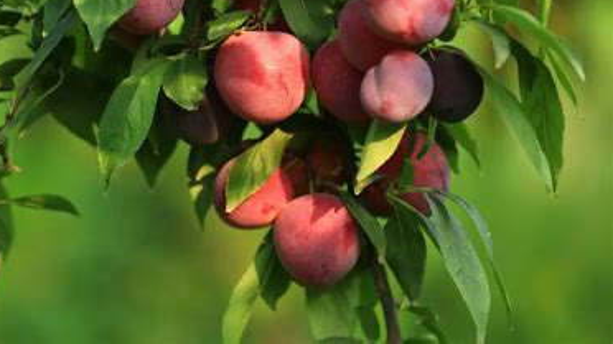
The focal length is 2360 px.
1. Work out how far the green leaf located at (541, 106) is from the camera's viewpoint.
123.0 centimetres.
